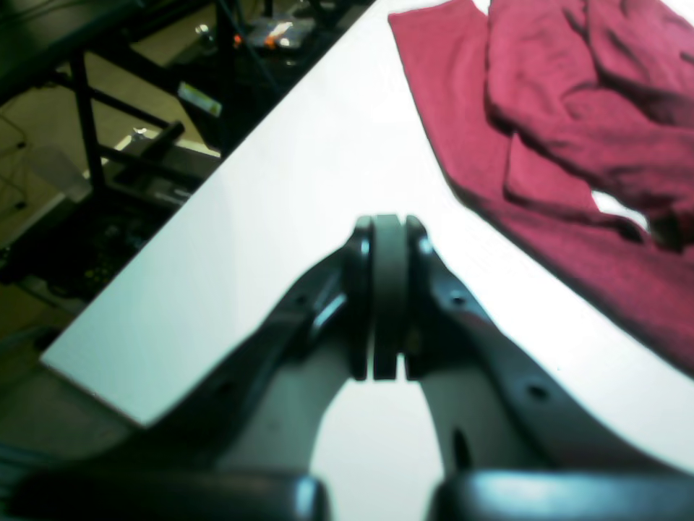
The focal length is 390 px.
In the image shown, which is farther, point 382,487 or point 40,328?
point 40,328

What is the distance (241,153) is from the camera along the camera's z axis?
399mm

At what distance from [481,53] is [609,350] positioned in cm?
34.3

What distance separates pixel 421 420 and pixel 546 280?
123mm

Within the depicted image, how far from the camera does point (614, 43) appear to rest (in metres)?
0.368

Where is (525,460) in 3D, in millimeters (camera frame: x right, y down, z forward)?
(25, 28, 52)

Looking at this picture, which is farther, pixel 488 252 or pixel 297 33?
pixel 297 33

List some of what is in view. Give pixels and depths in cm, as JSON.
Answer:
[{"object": "shirt", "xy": [632, 145], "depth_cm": 29.0}]

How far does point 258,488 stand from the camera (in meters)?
0.039

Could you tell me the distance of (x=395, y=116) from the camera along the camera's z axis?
382 millimetres

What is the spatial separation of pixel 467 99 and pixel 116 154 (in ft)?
3.000

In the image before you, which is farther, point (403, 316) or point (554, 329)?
point (554, 329)

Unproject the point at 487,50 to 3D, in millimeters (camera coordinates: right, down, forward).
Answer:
(152, -227, 414)

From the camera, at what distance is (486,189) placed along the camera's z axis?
0.299 m

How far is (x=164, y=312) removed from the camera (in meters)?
0.303

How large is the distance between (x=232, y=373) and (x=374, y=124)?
0.352m

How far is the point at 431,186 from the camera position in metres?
0.316

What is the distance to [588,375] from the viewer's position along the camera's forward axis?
8.31 inches
